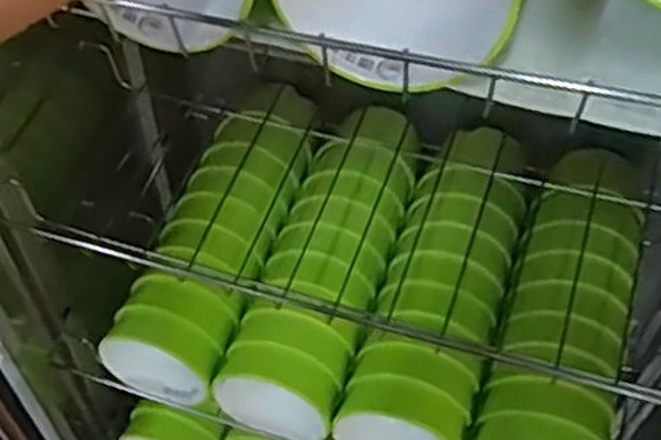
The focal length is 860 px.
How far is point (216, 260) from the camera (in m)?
0.814
